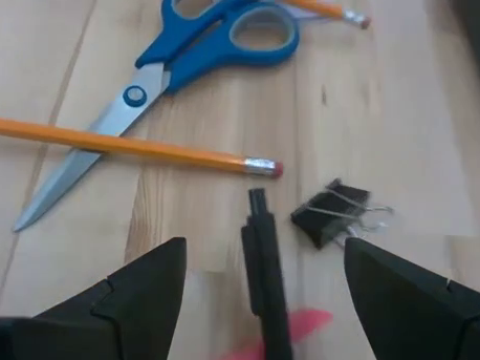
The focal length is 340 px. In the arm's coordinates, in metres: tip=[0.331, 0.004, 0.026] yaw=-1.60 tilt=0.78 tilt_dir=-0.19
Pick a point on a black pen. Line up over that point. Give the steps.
Black pen: at (263, 275)
Where the gripper would land: (262, 252)
Gap right in the image: about 0.001 m
Gap up in the image: about -0.008 m
Image right, in the arm's axes = (cos(yaw), sin(yaw)) = (cos(-1.60), sin(-1.60)) = (-0.029, -1.000)
Image up, in the arm's axes = (-sin(yaw), cos(yaw)) = (1.000, -0.029)
Move = gap right * image right + gap up * image up = 0.001 * (-0.029, -1.000) + (-0.008) * (1.000, -0.029) = (-0.008, -0.001) m
Goal = tip + move = (0.331, 0.004) + (-0.008, -0.001) = (0.323, 0.003) m
Length of the move = sqrt((-0.008)^2 + (-0.001)^2) = 0.008 m
Lined up before moving (within 0.02 m)? 0.008 < 0.02, so yes
